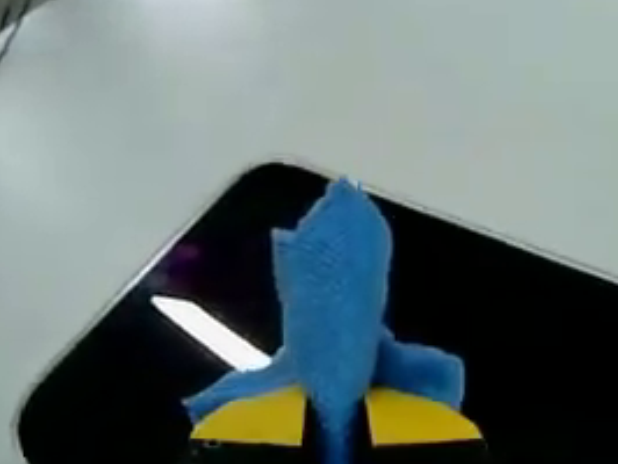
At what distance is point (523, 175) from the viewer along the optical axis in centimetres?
18.2

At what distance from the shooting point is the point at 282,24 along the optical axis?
30.7 centimetres

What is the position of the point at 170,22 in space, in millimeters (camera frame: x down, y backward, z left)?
(-164, -353, 111)

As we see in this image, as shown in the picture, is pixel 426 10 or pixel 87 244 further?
pixel 426 10

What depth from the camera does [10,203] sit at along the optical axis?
0.795ft

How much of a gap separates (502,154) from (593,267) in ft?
0.222

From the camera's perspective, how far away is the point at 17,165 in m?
0.266

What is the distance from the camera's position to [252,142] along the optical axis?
0.753ft

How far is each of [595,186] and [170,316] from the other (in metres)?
0.169

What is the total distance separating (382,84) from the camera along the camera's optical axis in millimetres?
238

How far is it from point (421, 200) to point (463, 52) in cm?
11.1

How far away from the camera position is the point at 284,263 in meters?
0.124

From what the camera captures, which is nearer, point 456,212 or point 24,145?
point 456,212

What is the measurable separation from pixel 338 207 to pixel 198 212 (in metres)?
0.092

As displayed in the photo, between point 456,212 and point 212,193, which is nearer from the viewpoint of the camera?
point 456,212

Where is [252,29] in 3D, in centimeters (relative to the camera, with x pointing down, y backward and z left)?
(-13.8, -31.2, 3.9)

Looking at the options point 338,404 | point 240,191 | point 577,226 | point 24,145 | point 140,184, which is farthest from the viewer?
point 24,145

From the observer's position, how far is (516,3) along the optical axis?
10.60 inches

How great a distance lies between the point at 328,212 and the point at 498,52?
0.174 meters

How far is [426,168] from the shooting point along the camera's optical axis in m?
0.195

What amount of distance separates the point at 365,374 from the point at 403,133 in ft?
0.432

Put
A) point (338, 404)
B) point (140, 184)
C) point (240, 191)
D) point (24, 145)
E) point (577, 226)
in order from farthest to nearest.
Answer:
point (24, 145) > point (140, 184) > point (240, 191) > point (577, 226) > point (338, 404)

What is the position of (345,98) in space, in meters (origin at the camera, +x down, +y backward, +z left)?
(-0.066, -0.237, -0.018)
